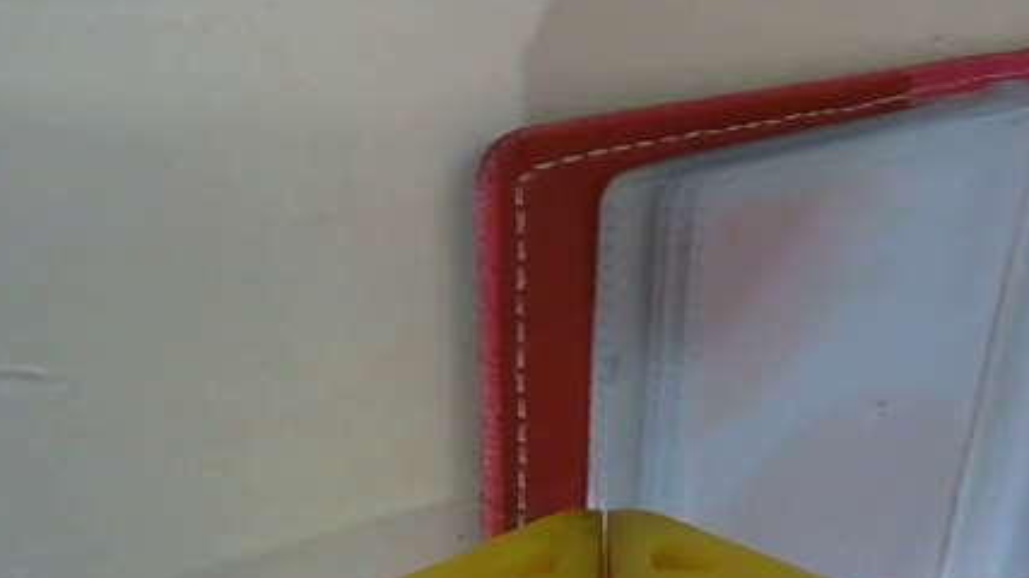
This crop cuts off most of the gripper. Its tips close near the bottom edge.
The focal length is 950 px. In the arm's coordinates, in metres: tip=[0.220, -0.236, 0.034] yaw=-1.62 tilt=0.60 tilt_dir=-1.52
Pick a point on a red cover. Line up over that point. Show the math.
Red cover: pixel (548, 172)
Spot straight below the gripper: (537, 488)
Offset right in the image ≈ 0.003 m
Offset up in the image ≈ 0.036 m
Image right, in the arm's axes = (cos(yaw), sin(yaw)) = (cos(-1.62), sin(-1.62)) = (-0.049, -0.999)
Image up, in the arm's axes = (-sin(yaw), cos(yaw)) = (0.999, -0.049)
Move = offset right * image right + offset up * image up = 0.003 * (-0.049, -0.999) + 0.036 * (0.999, -0.049) = (0.036, -0.005) m
New position = tip + move = (0.220, -0.236) + (0.036, -0.005) = (0.256, -0.241) m
Distance to move = sqrt(0.036^2 + (-0.005)^2) = 0.036 m
Lined up to begin with (within 0.02 m)? 0.036 >= 0.02, so no
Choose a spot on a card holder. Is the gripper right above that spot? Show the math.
Card holder: pixel (890, 364)
Spot straight below the gripper: (537, 488)
Offset right in the image ≈ 0.051 m
Offset up in the image ≈ 0.000 m
Image right, in the arm's axes = (cos(yaw), sin(yaw)) = (cos(-1.62), sin(-1.62)) = (-0.049, -0.999)
Image up, in the arm's axes = (-sin(yaw), cos(yaw)) = (0.999, -0.049)
Move = offset right * image right + offset up * image up = 0.051 * (-0.049, -0.999) + 0.000 * (0.999, -0.049) = (-0.002, -0.051) m
New position = tip + move = (0.220, -0.236) + (-0.002, -0.051) = (0.218, -0.287) m
Distance to move = sqrt((-0.002)^2 + (-0.051)^2) = 0.051 m
Lined up (within 0.02 m)? 0.051 >= 0.02, so no
